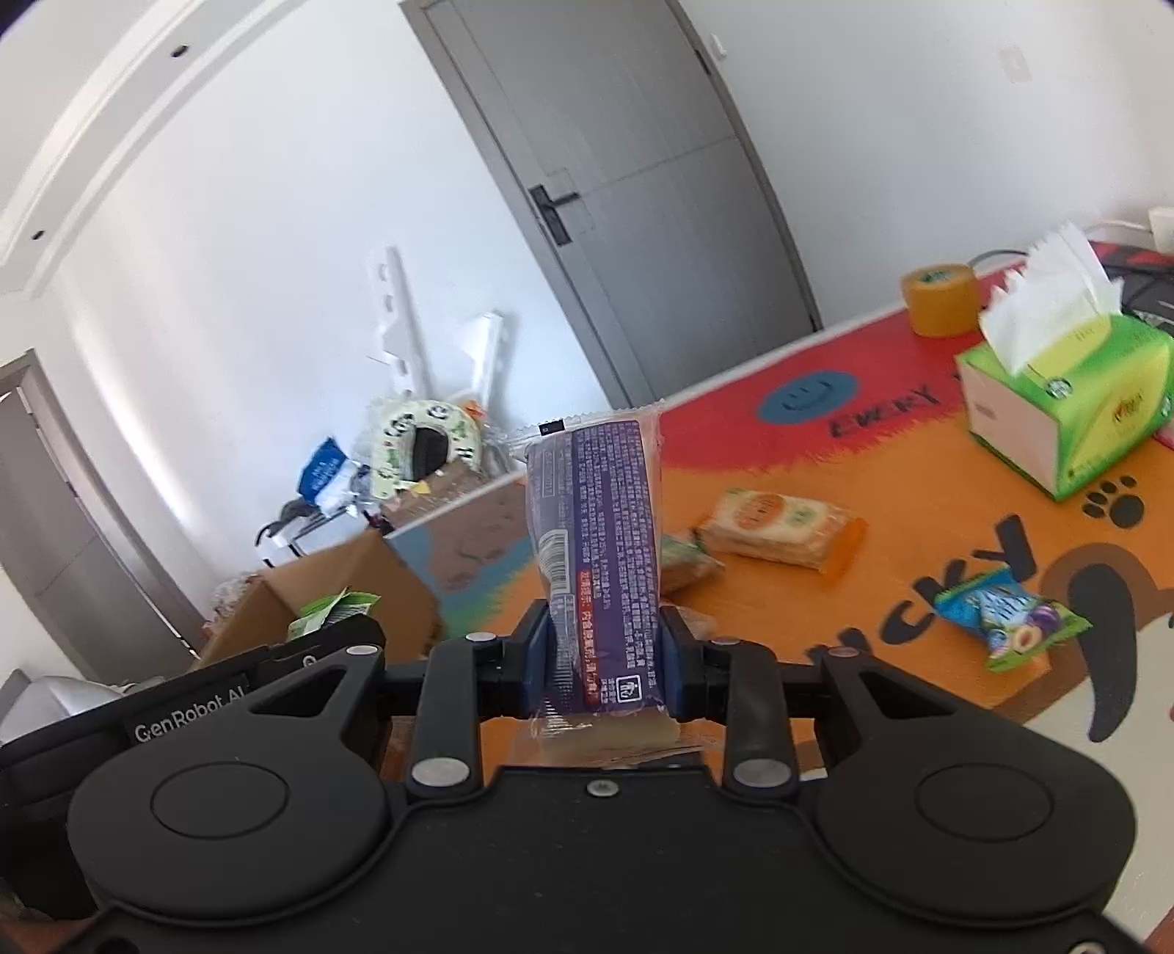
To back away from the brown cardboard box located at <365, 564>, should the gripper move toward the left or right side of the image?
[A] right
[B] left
A
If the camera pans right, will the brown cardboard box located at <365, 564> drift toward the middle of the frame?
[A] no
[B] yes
A
